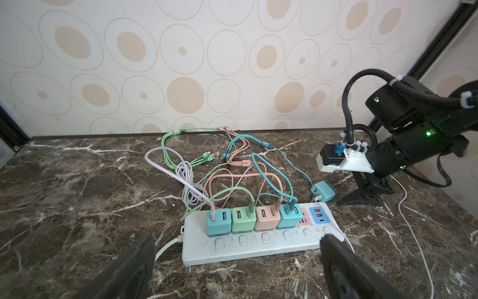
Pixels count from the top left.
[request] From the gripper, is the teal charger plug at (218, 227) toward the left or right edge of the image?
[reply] left
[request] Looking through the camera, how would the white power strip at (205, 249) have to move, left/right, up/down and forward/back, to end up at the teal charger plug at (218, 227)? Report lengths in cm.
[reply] 2 cm to the right; 4 cm up; 1 cm back
